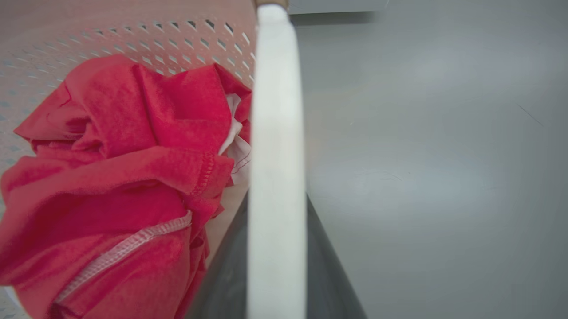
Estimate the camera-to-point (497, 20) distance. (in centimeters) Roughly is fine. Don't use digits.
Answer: thirty centimetres
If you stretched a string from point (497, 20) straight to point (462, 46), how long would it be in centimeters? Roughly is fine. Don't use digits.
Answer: seven centimetres
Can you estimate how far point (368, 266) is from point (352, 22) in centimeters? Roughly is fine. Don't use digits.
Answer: thirty centimetres
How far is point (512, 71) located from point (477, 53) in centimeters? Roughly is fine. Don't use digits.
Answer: five centimetres
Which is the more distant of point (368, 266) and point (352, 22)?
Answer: point (352, 22)
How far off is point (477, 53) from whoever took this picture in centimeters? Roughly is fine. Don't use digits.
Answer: thirty centimetres
